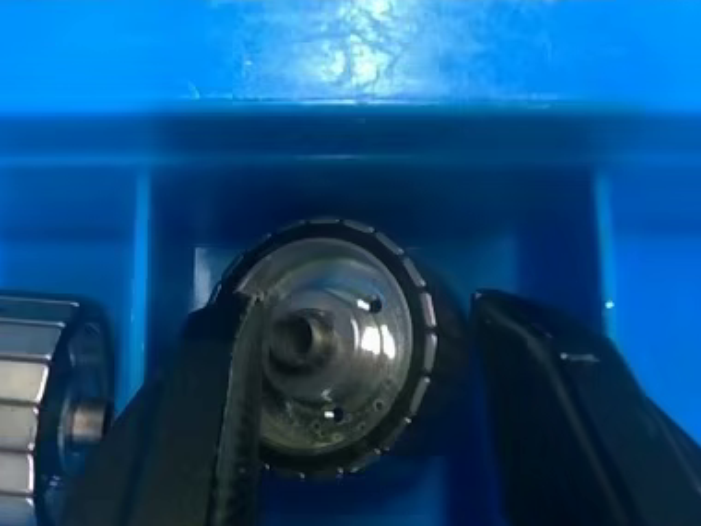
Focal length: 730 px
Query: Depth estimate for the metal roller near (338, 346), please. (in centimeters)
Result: 9.1
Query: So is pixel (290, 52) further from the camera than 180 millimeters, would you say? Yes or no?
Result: No
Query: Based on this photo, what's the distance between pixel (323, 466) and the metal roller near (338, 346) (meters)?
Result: 0.015
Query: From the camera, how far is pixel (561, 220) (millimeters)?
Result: 107
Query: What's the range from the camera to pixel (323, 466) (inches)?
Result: 3.6
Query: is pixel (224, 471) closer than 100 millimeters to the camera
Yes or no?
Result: Yes
